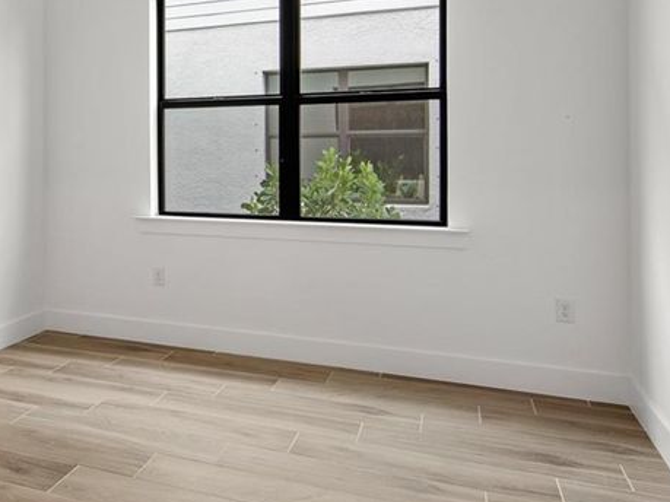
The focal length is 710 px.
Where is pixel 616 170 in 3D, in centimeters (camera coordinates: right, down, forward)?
(117, -38, 354)

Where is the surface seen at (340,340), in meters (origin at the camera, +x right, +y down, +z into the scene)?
(-0.01, 0.45, 3.90)

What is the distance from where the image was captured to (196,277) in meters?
4.04

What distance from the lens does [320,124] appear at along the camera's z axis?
3.96m

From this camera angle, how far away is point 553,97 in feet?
11.7

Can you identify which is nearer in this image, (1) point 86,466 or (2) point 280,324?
(1) point 86,466

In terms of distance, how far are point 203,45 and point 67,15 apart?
2.86 feet

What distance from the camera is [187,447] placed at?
2.75 m

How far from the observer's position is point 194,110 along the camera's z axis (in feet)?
13.4

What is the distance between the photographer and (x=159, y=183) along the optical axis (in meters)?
4.16

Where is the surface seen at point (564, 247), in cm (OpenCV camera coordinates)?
(97, -4, 363)

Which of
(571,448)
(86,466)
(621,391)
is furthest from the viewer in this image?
(621,391)

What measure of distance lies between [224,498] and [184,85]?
2507 millimetres

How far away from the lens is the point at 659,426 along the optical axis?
313 cm

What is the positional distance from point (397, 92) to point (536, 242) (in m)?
0.97

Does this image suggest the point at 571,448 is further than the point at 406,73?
No

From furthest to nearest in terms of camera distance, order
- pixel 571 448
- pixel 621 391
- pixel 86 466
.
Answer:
1. pixel 621 391
2. pixel 571 448
3. pixel 86 466

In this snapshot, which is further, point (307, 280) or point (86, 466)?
point (307, 280)

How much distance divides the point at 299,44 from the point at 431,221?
1170 mm

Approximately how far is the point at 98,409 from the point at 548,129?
2383mm

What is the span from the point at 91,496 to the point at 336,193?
7.13ft

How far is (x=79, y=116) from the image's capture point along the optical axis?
13.3ft

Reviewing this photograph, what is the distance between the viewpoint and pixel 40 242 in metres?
4.14
